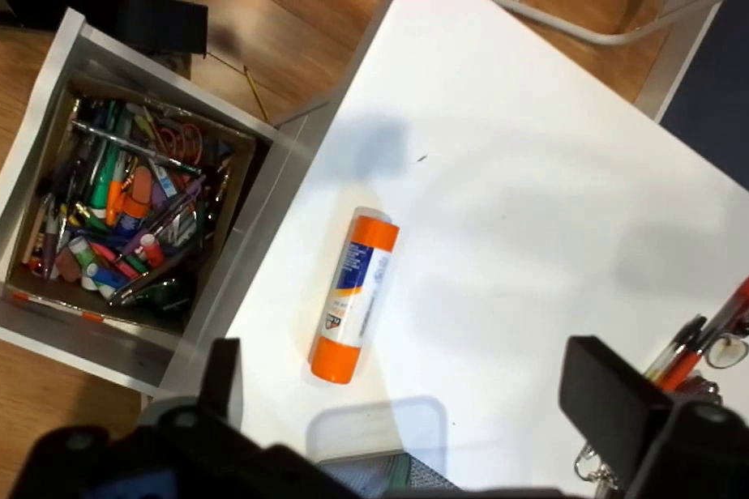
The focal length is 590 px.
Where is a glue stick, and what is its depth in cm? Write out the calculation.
Position in the image: (374, 233)
Opposite edges: (326, 379), (377, 219)
Size in pixels = sqrt((377 - 326)^2 + (379 - 219)^2) = 168 px
Actual size ≈ 10.6 cm
Distance = focal length * actual size / size in pixels = 590 * 10.6 / 168 = 37.2 cm
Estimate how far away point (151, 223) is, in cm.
69.0
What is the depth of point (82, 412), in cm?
112.3
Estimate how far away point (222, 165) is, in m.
0.713
